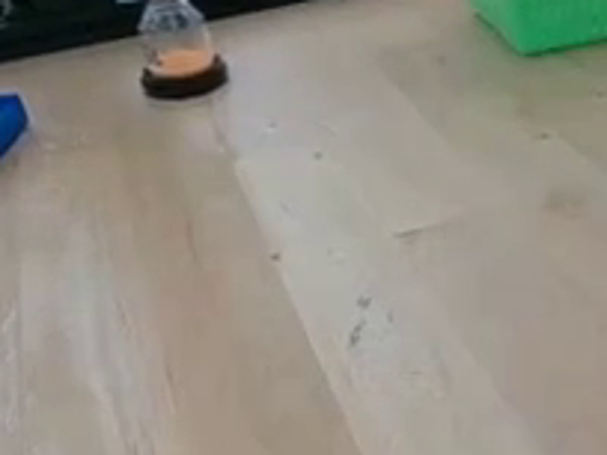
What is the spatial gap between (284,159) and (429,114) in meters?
0.075

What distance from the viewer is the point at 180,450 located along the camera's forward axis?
0.946ft

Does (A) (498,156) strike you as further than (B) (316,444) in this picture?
Yes

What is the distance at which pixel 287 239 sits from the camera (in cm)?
38.7

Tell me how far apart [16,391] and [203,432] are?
0.073 metres

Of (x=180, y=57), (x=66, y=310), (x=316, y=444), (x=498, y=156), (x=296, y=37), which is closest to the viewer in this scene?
(x=316, y=444)

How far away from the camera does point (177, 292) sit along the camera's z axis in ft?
1.198

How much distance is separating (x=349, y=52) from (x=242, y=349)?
10.63 inches

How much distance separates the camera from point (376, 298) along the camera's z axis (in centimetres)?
33.9

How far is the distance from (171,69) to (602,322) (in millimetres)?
300

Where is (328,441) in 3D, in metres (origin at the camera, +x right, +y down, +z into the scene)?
(0.008, 0.063, 0.280)

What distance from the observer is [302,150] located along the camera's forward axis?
456 millimetres

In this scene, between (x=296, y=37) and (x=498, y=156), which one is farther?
(x=296, y=37)

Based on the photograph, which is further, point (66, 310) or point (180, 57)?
point (180, 57)

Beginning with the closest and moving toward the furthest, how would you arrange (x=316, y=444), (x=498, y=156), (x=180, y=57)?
(x=316, y=444)
(x=498, y=156)
(x=180, y=57)

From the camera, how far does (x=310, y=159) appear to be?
445 mm

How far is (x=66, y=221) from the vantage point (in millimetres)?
429

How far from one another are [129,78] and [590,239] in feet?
1.020

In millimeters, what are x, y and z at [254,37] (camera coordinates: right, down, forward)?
(-26, -112, 603)

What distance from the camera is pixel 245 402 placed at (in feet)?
0.992

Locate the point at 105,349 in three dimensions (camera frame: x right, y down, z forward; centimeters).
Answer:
(-6.6, 4.2, 34.2)

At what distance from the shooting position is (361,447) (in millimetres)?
275

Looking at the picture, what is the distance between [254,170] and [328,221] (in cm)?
6.2
